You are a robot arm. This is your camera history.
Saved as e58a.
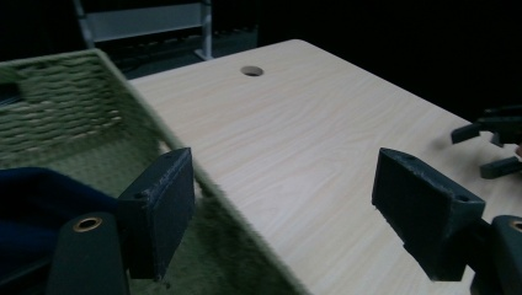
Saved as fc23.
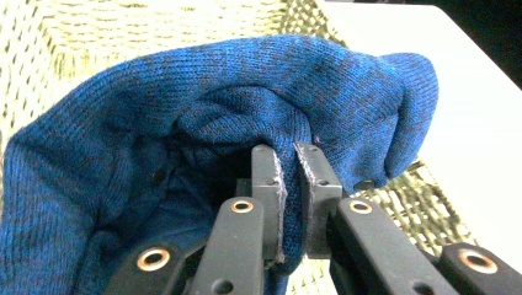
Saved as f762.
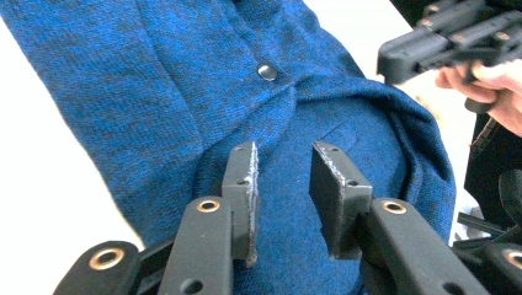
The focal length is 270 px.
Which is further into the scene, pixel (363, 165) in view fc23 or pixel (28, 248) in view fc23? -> Pixel (363, 165) in view fc23
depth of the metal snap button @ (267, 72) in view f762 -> About 0.171 metres
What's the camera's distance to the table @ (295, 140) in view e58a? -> About 0.422 metres
